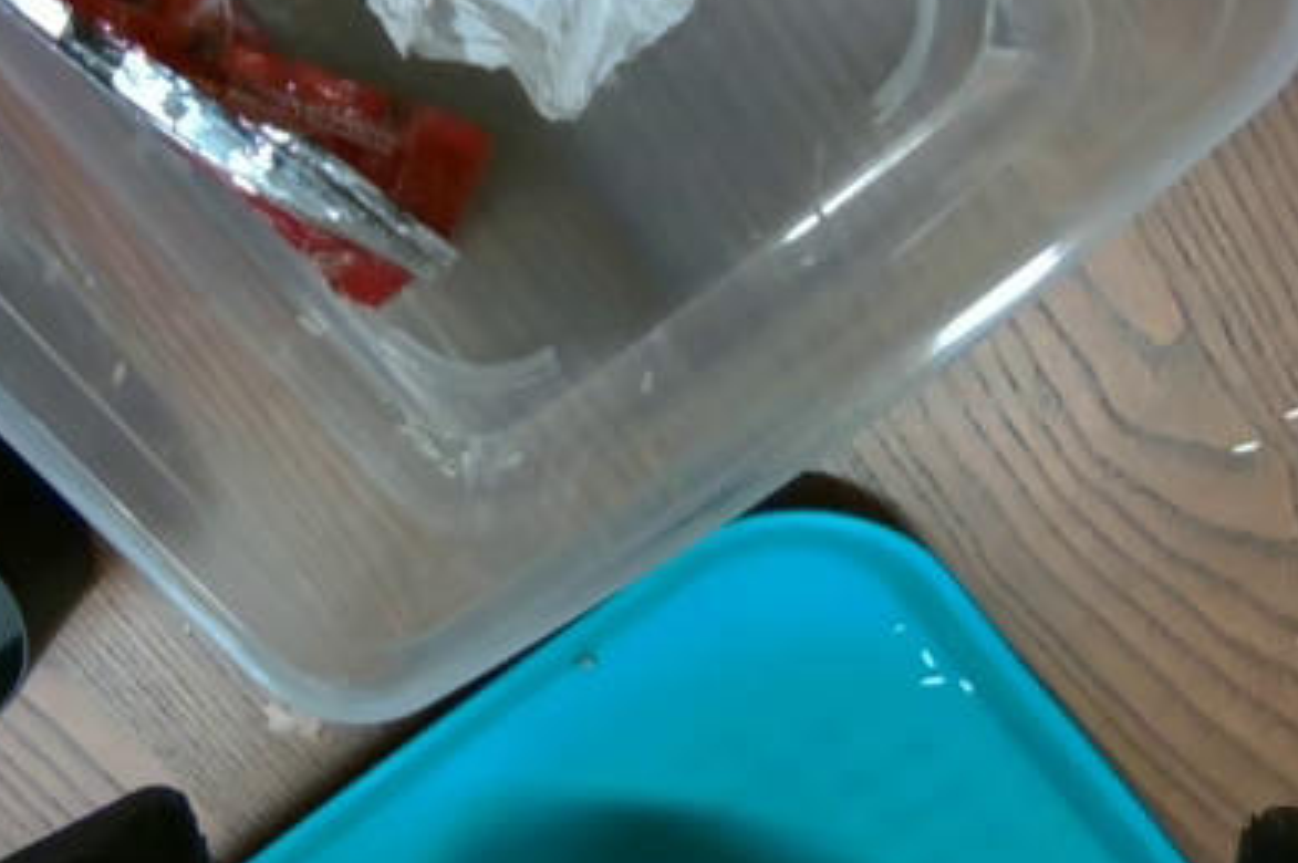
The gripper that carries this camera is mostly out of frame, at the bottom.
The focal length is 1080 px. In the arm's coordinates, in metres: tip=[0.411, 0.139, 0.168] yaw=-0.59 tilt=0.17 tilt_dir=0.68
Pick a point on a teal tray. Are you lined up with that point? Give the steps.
Teal tray: pixel (761, 841)
Going straight down, the gripper lands at: (687, 399)
Gap right in the image ≈ 0.020 m
Gap up in the image ≈ -0.126 m
Image right, in the arm's axes = (cos(yaw), sin(yaw)) = (cos(-0.59), sin(-0.59)) = (0.831, -0.556)
Image up, in the arm's axes = (-sin(yaw), cos(yaw)) = (0.556, 0.831)
Move = gap right × image right + gap up × image up = 0.020 × (0.831, -0.556) + (-0.126) × (0.556, 0.831) = (-0.053, -0.116) m
Goal = tip + move = (0.411, 0.139) + (-0.053, -0.116) = (0.358, 0.023) m
Length of the move = √((-0.053)² + (-0.116)²) = 0.128 m
Lined up (within 0.02 m)? 0.128 ≥ 0.02, so no
